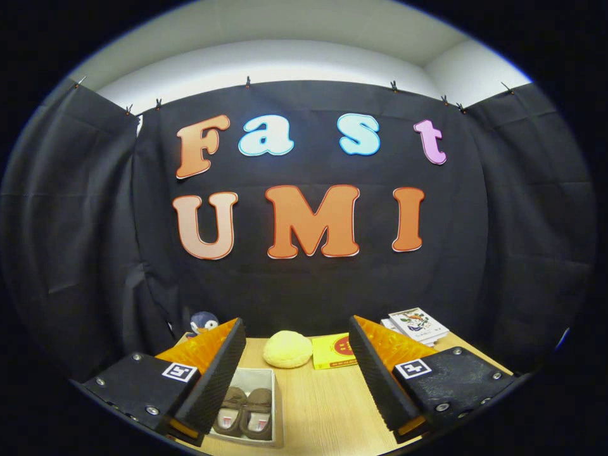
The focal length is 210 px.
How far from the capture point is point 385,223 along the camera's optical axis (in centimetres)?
82.7

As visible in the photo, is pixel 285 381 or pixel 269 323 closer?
pixel 285 381

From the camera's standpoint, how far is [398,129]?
80.8 cm

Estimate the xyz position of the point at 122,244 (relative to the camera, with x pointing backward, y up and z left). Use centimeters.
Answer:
(-69.3, -7.5, 84.5)

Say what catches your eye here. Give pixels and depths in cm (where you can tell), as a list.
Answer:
- yellow plush cushion (287,349): 53.0 cm
- yellow card box (332,351): 57.7 cm
- storage box (273,405)
- small blue plush toy (202,323): 55.0 cm

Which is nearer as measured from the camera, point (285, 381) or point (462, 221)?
point (285, 381)

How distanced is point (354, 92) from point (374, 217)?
28.28 inches

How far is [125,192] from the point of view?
73.1cm

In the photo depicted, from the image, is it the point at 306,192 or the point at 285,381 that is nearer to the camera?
the point at 285,381

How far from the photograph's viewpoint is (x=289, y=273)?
2.707 feet

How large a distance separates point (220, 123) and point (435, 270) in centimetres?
130.0

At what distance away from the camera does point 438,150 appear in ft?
2.690

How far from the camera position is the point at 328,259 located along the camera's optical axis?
82.7cm

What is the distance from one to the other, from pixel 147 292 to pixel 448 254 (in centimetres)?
151.9

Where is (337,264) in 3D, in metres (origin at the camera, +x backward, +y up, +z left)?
(-0.829, -0.170, -0.139)

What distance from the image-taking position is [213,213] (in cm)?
80.8

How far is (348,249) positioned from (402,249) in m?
0.258

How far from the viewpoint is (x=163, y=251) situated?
819 mm
